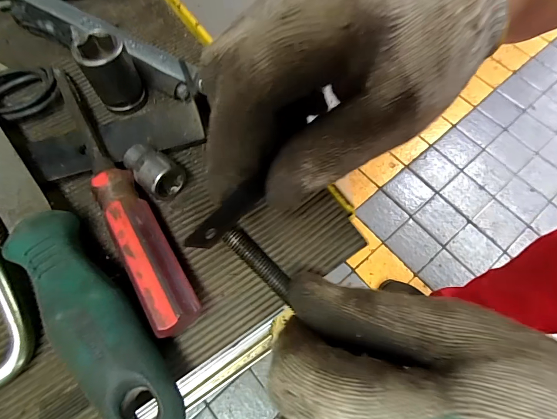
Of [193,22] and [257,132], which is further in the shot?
[193,22]

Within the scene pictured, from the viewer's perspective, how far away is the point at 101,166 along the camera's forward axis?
16.6 centimetres

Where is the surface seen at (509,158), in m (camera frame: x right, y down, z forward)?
(0.917, -0.202, 1.331)

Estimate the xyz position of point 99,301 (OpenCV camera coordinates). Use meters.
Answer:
(-0.069, 0.035, 0.129)

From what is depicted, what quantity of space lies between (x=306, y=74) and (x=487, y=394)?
0.117 metres

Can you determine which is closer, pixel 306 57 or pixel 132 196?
pixel 306 57

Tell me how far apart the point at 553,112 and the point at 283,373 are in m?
1.806

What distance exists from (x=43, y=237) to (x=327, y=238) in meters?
0.127

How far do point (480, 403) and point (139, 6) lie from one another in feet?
0.950

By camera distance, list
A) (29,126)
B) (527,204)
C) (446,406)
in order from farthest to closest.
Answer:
(527,204), (29,126), (446,406)

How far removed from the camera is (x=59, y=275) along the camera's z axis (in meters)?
0.136

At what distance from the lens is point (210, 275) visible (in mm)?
161

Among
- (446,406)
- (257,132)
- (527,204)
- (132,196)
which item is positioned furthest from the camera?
(527,204)

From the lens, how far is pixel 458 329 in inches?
4.77

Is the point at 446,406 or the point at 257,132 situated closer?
the point at 446,406

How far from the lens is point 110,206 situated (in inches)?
6.05

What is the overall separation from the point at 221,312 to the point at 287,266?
0.038 metres

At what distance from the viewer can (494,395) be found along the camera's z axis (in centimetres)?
9.8

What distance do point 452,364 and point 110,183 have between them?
0.521 ft

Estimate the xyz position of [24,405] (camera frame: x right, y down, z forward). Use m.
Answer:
(-0.104, 0.080, 0.138)

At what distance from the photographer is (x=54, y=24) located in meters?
0.205

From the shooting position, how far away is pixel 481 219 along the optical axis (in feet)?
4.031

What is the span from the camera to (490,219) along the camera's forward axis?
48.52 inches
